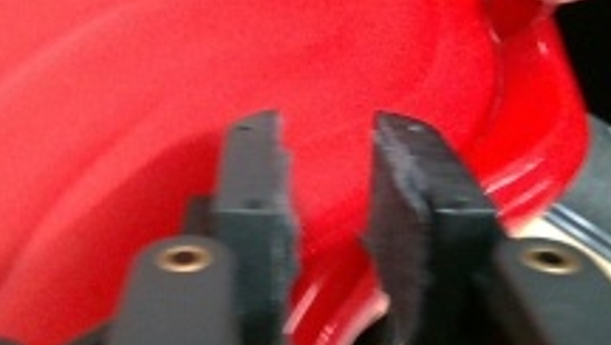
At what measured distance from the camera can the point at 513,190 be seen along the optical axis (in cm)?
14.6

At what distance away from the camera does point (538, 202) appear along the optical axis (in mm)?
151

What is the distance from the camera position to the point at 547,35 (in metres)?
0.196

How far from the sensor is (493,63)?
198 millimetres

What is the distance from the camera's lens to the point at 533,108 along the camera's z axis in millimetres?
180
